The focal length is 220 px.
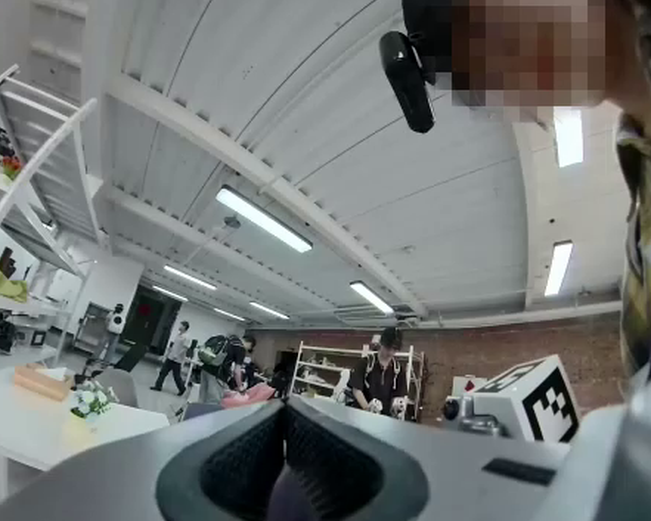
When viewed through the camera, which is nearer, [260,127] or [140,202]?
[260,127]

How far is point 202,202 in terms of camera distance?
2698 millimetres

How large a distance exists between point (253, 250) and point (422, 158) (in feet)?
9.22

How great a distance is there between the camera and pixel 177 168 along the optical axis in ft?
7.18

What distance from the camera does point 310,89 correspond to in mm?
1471

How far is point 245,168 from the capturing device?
6.231 ft

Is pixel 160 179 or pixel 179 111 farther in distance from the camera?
pixel 160 179

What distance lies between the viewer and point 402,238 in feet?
9.23

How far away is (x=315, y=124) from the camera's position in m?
1.73

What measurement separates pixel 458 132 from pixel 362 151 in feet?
2.55

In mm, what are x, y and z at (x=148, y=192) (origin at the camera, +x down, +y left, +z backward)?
(-1067, 2445, -2543)

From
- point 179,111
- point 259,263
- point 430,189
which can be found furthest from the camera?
point 259,263

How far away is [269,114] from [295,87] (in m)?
0.32

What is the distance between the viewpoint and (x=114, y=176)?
2241 mm

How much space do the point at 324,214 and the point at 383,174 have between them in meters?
0.79

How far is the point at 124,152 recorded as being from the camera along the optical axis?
192.3 centimetres

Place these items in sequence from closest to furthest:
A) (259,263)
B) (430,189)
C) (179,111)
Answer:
(179,111), (430,189), (259,263)

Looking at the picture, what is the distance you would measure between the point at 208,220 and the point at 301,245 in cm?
158.8

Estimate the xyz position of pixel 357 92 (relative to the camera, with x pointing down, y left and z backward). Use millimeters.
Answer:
(-1195, -270, -1459)

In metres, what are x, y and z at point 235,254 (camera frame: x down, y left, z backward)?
(-0.131, 1.572, -3.734)

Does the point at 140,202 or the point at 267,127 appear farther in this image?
the point at 140,202

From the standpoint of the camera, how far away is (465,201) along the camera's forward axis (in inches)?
83.77

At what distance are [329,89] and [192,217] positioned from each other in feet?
8.60
